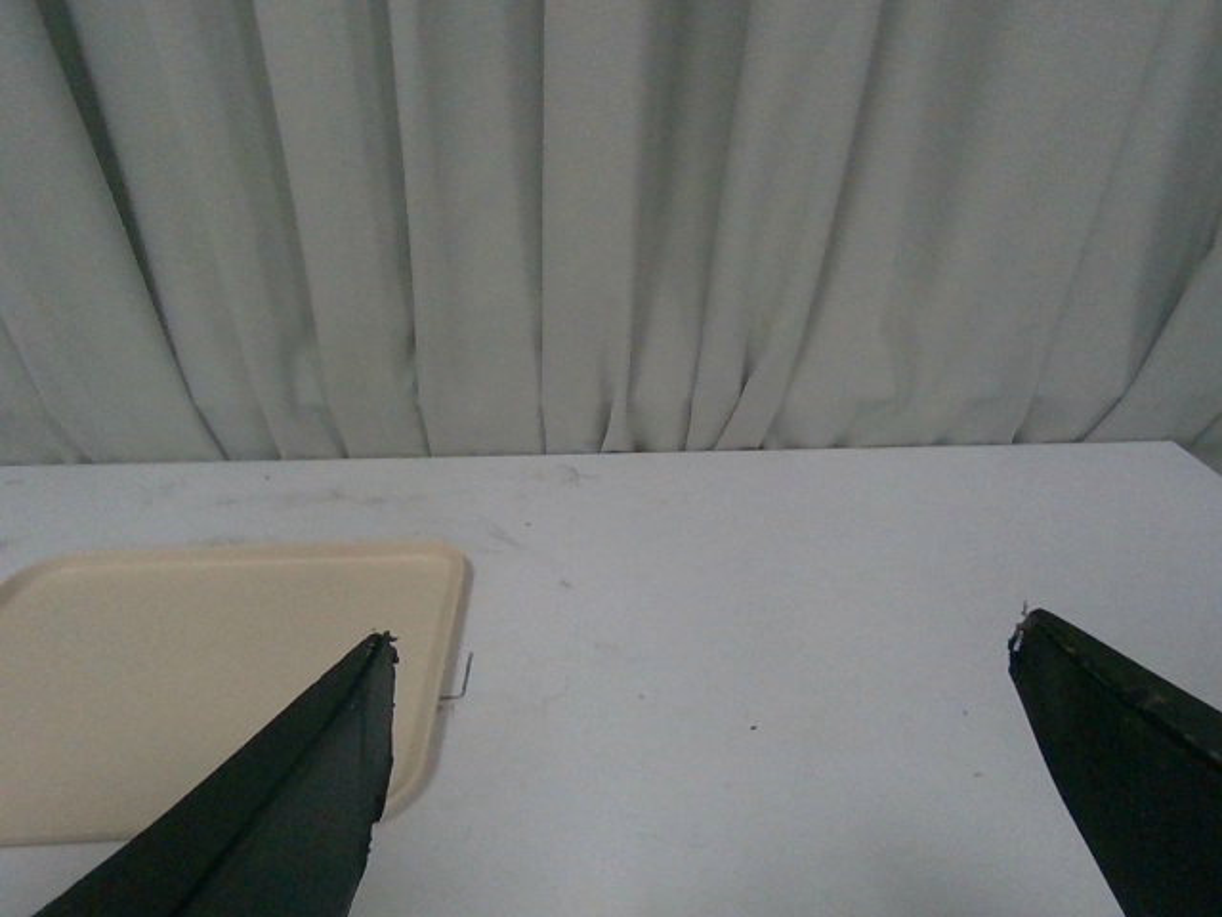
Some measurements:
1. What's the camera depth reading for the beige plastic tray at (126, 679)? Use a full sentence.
Measured from the camera, the beige plastic tray at (126, 679) is 44.6 centimetres away.
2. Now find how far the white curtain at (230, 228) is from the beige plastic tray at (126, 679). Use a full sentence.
distance from the beige plastic tray at (126, 679) to the white curtain at (230, 228) is roughly 29.8 centimetres
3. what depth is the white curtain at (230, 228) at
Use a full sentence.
The z-distance from the camera to the white curtain at (230, 228) is 51.5 centimetres.
